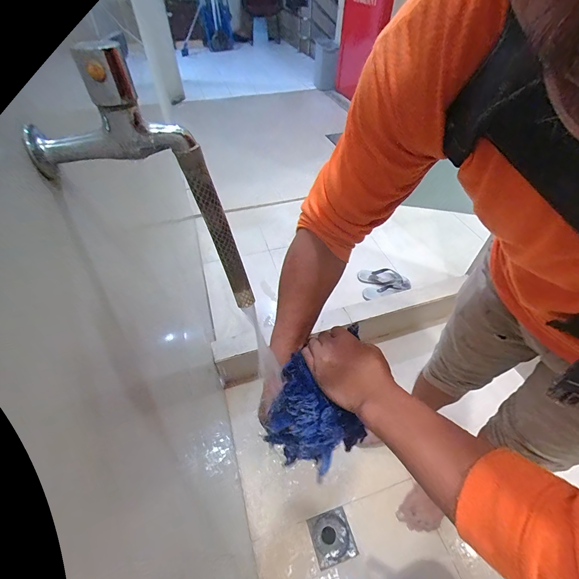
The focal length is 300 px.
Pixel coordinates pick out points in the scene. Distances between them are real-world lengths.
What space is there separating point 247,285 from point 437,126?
0.737ft

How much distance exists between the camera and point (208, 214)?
0.274 meters

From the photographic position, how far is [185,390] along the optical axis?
0.955m

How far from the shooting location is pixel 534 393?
58.8cm

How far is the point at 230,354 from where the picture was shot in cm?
102.7

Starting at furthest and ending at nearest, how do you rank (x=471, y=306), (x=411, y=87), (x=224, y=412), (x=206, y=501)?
(x=224, y=412) → (x=206, y=501) → (x=471, y=306) → (x=411, y=87)

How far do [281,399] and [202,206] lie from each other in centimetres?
26.8

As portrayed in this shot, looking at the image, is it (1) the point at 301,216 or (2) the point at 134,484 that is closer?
(1) the point at 301,216

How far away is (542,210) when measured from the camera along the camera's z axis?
220 mm

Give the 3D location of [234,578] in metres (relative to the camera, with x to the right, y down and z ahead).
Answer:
(-0.147, 0.764, 0.790)

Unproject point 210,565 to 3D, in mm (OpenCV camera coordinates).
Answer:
(-211, 738, 798)

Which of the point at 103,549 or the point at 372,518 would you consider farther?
the point at 372,518

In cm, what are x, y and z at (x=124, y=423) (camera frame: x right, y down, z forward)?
(-47.2, 38.4, 85.4)

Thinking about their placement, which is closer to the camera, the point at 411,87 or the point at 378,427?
the point at 411,87

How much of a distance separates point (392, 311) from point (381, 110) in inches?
39.19

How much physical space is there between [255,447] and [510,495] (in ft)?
2.929

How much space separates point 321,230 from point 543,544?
33.9cm

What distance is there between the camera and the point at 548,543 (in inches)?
7.58

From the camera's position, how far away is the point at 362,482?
942 mm

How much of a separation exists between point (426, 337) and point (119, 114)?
132.0 centimetres

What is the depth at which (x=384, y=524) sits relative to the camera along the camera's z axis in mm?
874

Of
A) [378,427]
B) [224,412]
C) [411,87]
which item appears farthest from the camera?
[224,412]

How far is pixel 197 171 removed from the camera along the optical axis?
25.0cm
